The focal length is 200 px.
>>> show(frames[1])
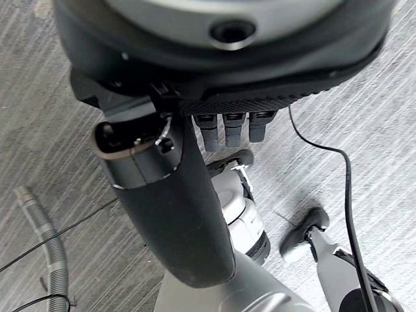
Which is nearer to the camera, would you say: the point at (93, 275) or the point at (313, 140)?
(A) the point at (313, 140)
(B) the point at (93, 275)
(A) the point at (313, 140)
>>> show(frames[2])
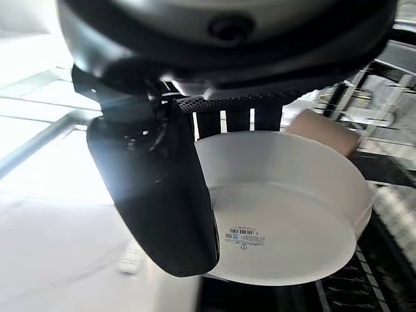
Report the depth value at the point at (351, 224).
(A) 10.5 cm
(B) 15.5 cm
(A) 10.5 cm
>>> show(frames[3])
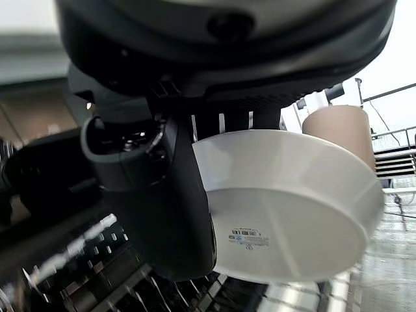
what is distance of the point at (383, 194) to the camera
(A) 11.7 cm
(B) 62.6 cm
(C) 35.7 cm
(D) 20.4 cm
(A) 11.7 cm
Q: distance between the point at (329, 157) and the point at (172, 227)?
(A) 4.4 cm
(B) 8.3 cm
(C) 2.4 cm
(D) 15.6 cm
(B) 8.3 cm
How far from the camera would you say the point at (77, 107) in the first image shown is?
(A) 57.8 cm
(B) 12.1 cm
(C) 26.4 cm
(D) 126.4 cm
(A) 57.8 cm
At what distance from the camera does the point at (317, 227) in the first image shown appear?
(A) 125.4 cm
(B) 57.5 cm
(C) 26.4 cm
(B) 57.5 cm
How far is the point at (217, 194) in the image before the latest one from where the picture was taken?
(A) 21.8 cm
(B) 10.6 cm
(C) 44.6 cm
(B) 10.6 cm
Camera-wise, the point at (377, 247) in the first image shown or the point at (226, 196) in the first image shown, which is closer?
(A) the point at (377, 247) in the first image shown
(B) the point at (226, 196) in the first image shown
(B) the point at (226, 196) in the first image shown
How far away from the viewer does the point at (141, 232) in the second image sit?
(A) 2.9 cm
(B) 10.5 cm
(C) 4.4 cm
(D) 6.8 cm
(D) 6.8 cm
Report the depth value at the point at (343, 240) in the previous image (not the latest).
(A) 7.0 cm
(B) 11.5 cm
(B) 11.5 cm
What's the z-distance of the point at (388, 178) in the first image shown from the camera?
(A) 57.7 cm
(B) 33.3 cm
(A) 57.7 cm
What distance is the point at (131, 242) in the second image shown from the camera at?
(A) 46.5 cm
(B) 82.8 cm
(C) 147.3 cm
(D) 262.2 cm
(B) 82.8 cm
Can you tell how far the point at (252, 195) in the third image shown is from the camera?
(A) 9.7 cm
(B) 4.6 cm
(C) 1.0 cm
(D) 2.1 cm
(A) 9.7 cm
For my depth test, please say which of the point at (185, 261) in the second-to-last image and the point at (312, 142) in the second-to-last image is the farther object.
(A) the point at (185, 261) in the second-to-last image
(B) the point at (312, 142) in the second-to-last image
(B) the point at (312, 142) in the second-to-last image
